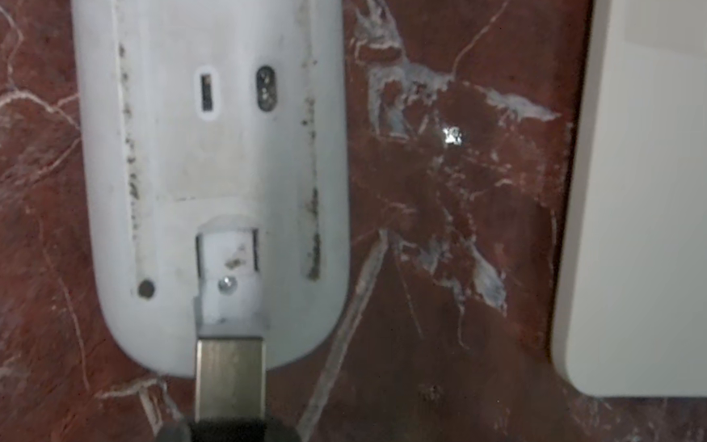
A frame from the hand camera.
For my depth test, please say which of the mouse at <203, 69> and pixel <615, 367> is the farther object. Format: JSON -> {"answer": "pixel <615, 367>"}
Check: pixel <418, 16> nearer than 9.3 centimeters to camera? Format: JSON -> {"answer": false}
Please estimate how far pixel <380, 370> lies from the mouse at <203, 69>. Give it in centimetres. Format: JSON -> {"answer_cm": 9.0}
